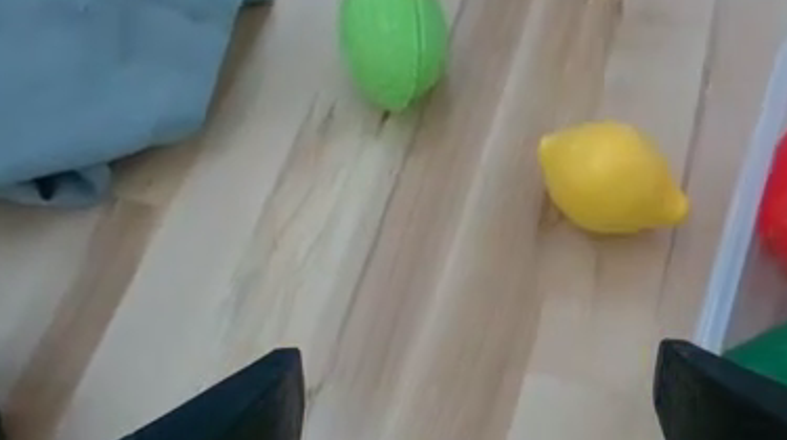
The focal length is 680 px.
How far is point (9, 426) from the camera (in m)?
0.28
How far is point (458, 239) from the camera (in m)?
0.29
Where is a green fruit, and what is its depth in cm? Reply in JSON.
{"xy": [395, 26], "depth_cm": 29.0}
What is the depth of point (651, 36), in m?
0.33
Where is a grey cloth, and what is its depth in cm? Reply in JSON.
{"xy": [51, 22], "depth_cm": 29.8}
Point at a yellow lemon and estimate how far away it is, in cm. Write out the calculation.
Location: (613, 189)
Opposite edges: (549, 190), (669, 166)
Apparent size = √((669 − 549)² + (190 − 166)²) = 122 px
Physical size ≈ 4.5 cm
Distance from the camera = focal length × physical size ÷ apparent size = 680 × 4.5 ÷ 122 = 25.1 cm
